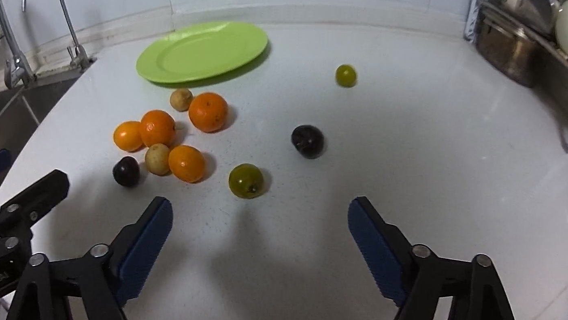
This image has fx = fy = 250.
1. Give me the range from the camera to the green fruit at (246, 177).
0.186 m
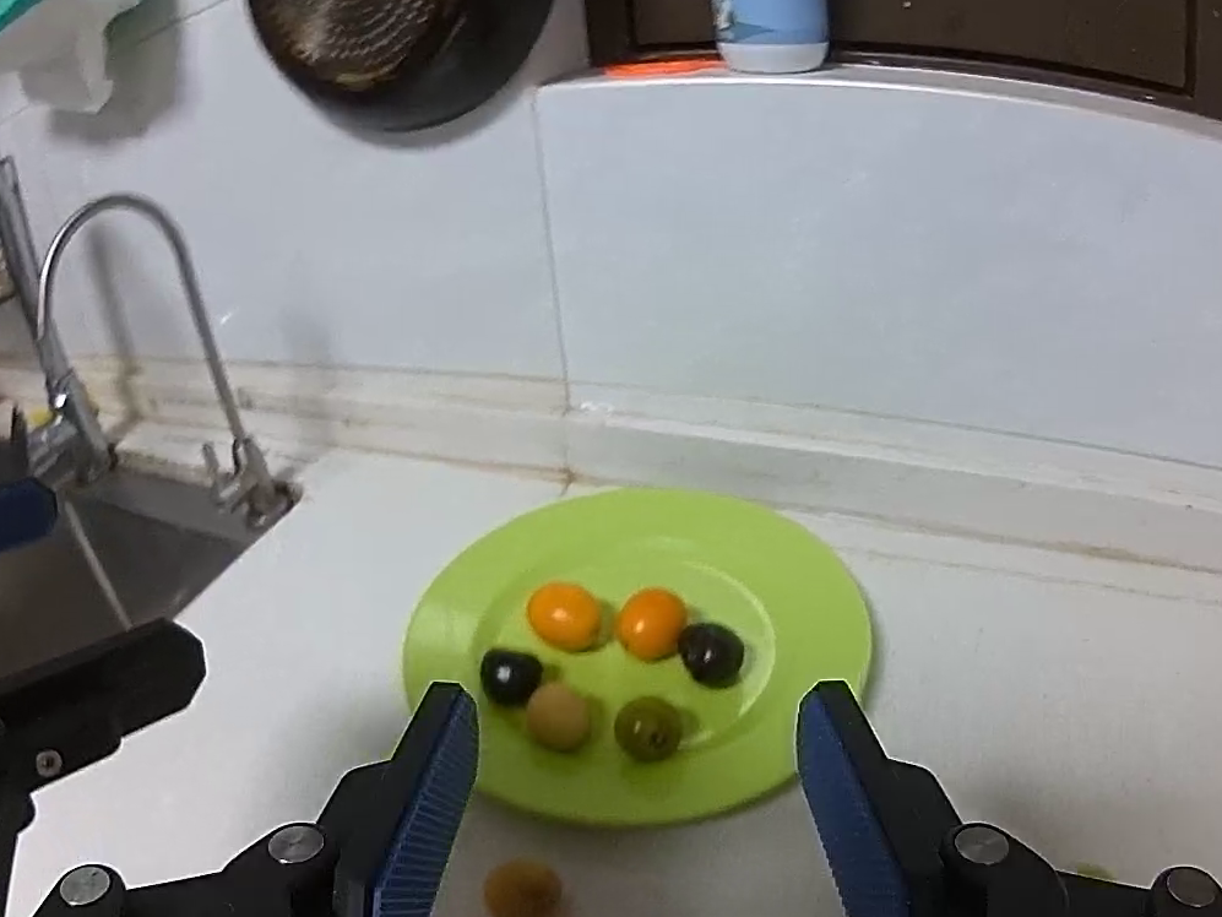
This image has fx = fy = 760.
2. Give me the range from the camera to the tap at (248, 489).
0.487 m
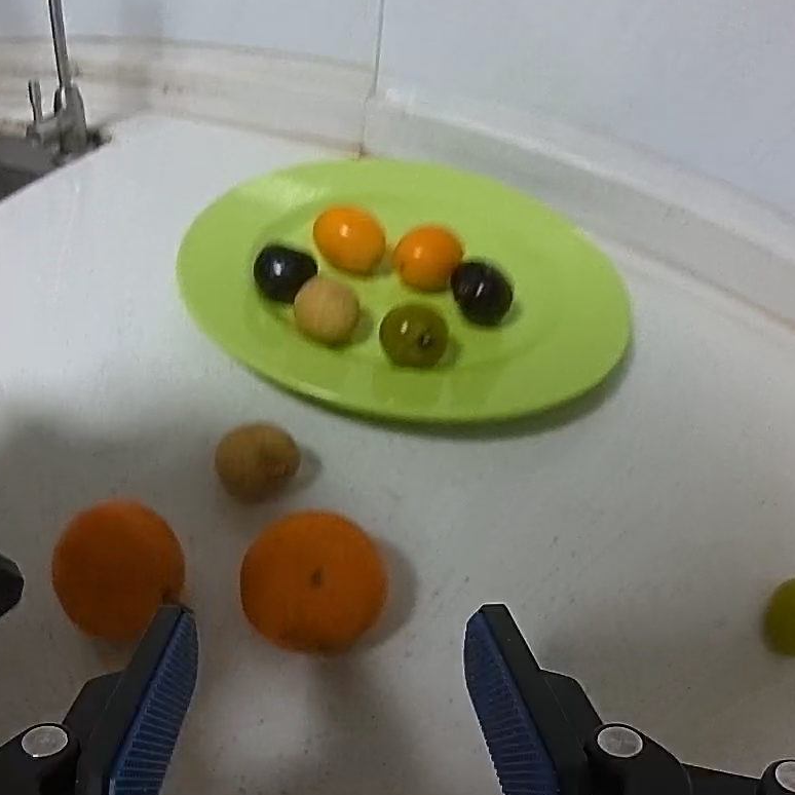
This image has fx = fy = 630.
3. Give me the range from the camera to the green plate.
0.270 m
